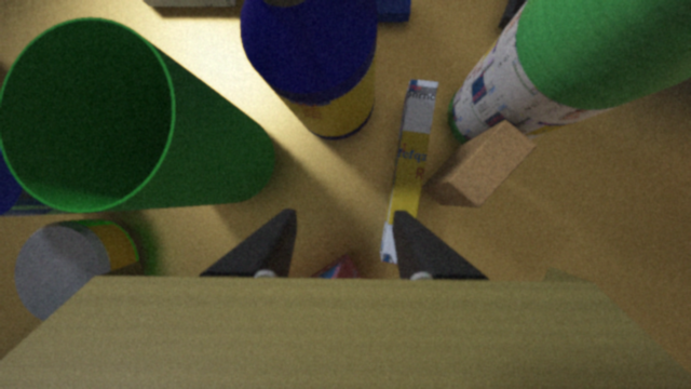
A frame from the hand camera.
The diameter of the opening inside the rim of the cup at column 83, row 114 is 82 millimetres.
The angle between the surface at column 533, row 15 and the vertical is 0 degrees.
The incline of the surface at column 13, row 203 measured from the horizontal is 90 degrees.
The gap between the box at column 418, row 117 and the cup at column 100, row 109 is 101 millimetres.
